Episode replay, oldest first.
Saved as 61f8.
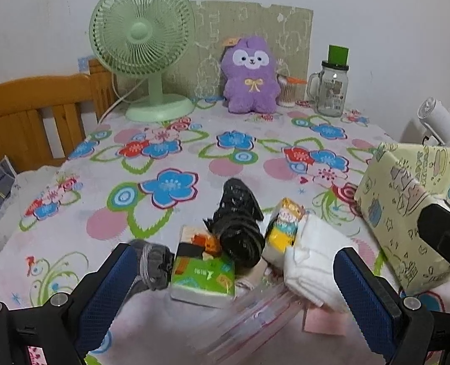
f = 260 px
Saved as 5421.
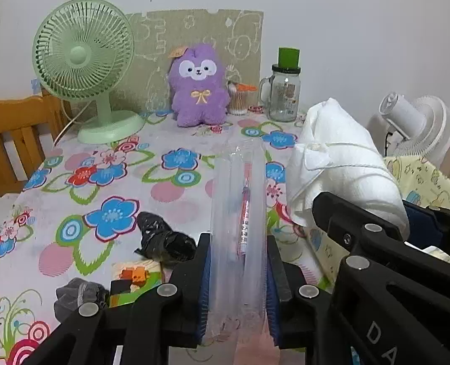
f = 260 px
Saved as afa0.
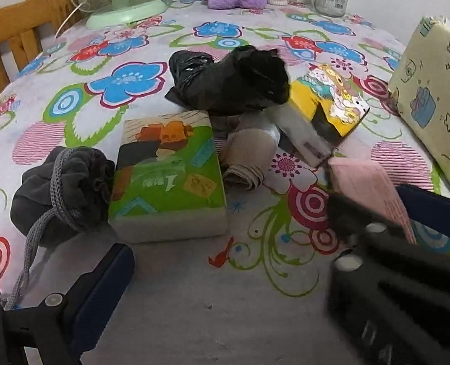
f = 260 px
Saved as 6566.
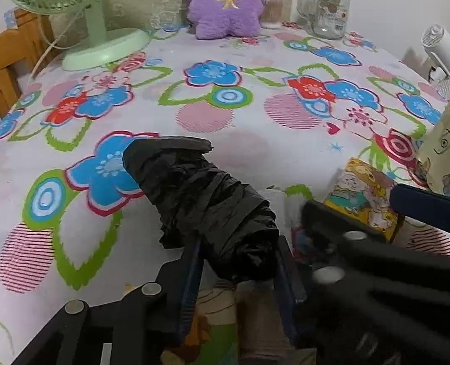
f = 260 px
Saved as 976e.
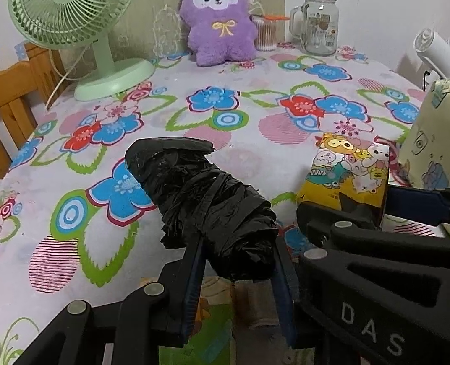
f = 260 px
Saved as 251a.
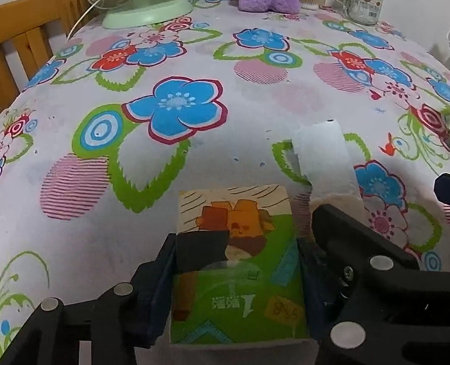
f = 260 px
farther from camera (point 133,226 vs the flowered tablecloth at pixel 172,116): The flowered tablecloth at pixel 172,116
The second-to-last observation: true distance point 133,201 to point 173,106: 0.17m
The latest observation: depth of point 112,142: 0.18m
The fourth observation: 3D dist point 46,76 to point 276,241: 0.47m
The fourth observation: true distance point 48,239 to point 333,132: 0.25m
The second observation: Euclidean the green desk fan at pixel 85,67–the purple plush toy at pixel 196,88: 0.26m
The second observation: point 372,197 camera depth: 0.10m
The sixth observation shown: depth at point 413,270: 0.06m
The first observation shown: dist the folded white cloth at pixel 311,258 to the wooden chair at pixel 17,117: 0.95m
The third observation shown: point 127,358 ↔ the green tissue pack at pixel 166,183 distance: 0.08m
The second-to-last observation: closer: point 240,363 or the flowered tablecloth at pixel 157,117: Point 240,363
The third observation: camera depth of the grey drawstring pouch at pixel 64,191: 0.10m
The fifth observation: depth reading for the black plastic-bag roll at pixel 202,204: 0.12m
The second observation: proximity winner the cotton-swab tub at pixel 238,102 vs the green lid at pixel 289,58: The green lid
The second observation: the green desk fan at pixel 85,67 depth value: 0.40m
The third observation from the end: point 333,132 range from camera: 0.22m
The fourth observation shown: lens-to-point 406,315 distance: 0.04m
